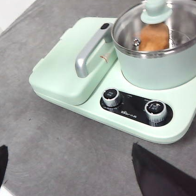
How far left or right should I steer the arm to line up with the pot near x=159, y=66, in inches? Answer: 5.7 right
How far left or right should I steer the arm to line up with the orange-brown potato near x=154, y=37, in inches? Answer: 5.6 right
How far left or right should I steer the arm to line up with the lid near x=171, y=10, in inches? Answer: 6.5 right
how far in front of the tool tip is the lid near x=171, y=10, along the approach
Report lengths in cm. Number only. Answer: 26.8
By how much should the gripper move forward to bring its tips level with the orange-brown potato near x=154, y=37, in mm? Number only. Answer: 269
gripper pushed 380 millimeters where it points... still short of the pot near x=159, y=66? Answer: No
